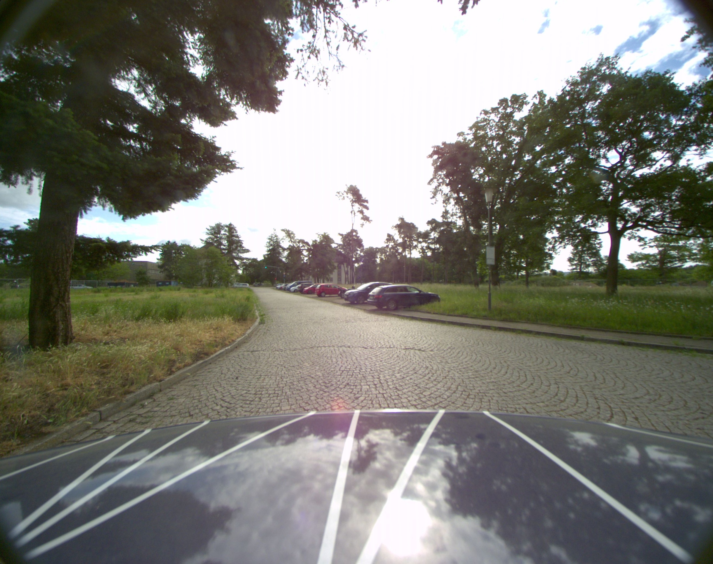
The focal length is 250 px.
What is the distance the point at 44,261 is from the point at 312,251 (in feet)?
220

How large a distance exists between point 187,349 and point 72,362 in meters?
1.70

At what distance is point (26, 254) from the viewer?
4506 mm

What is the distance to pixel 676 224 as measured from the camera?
1661 centimetres

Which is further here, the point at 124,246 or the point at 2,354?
the point at 124,246

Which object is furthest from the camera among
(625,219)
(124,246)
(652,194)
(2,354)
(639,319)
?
(625,219)

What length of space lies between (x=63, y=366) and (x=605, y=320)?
13.6m

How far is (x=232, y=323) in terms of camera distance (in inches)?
346

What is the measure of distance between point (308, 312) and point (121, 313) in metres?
7.59

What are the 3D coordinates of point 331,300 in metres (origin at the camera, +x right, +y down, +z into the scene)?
(-2.46, 1.44, 23.80)

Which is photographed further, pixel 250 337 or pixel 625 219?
pixel 625 219

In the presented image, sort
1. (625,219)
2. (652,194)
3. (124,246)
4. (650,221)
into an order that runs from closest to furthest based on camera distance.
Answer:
(124,246) → (652,194) → (625,219) → (650,221)

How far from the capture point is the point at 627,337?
7313mm

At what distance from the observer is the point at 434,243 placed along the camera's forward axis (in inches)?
2735

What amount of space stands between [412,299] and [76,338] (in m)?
13.1

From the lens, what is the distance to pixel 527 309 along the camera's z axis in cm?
983

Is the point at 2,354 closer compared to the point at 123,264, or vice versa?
the point at 2,354

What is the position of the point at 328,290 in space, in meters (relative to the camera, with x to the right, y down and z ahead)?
(-3.38, 0.66, 28.19)

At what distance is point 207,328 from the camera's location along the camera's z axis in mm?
7916

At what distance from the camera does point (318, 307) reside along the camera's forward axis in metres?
16.5

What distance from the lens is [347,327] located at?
9.36m

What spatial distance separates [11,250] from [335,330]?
7.08 metres

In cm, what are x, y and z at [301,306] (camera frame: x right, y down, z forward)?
(-384, 148, 1703)
